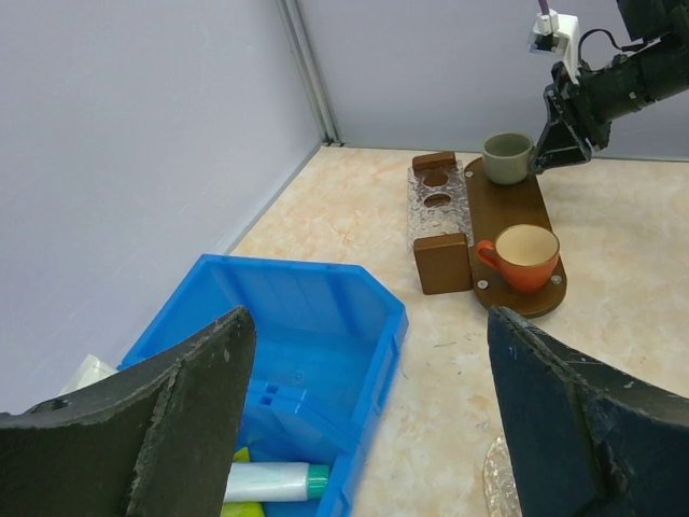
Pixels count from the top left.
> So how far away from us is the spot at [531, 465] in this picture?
Approximately 10.6 centimetres.
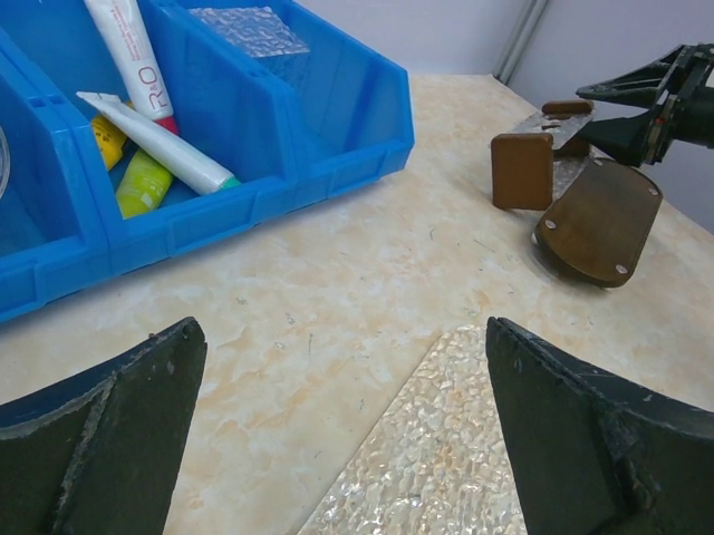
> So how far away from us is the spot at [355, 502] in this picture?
Approximately 26.9 centimetres.
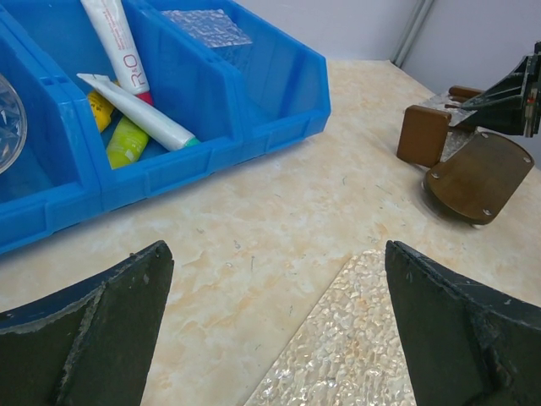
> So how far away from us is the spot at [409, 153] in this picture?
Approximately 52.4 centimetres.
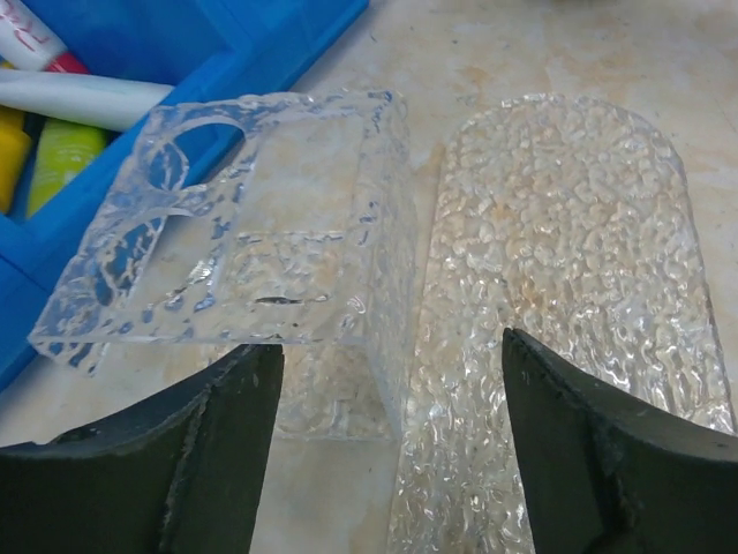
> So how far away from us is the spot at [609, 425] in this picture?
Approximately 7.7 centimetres.
